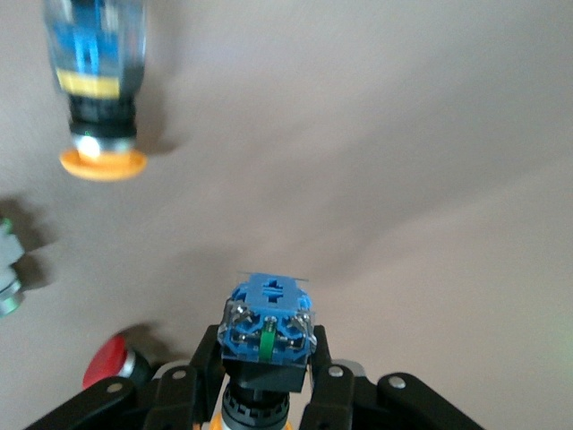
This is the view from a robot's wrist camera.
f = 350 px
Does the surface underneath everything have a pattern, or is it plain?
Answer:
It looks plain, with no printed pattern, only soft shadows.
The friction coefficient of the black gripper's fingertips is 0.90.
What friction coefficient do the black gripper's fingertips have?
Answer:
It is 0.90.
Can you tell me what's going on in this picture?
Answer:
A black gripper holds a part with a blue and clear housing above a pale surface, with other similar-looking parts lying nearby.
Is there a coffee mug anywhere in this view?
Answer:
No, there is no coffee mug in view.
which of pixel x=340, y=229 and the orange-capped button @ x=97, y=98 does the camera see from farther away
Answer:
pixel x=340, y=229
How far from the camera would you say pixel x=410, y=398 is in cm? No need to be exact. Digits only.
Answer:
10
